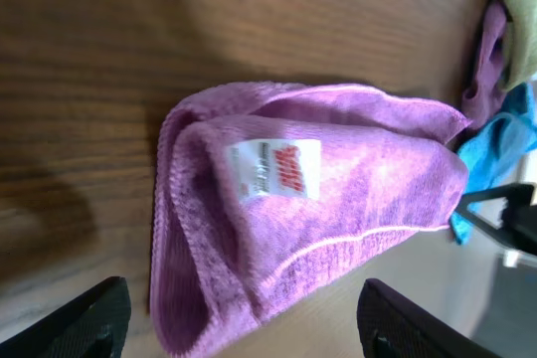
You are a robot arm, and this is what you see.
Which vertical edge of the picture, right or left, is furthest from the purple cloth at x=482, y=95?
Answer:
Left.
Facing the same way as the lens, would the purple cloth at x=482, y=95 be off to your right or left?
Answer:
Right.
